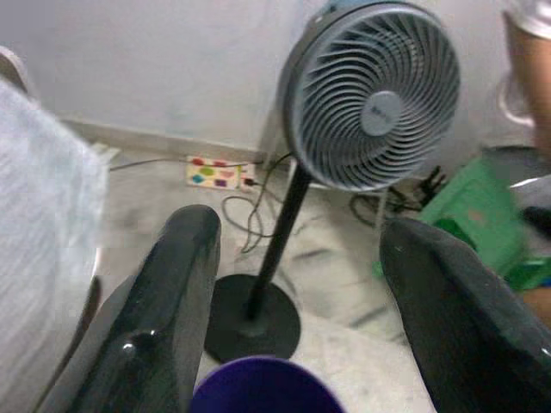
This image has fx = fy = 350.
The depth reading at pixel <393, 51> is 19 in.
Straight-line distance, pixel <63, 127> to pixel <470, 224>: 41 in.
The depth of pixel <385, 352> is 41 in.
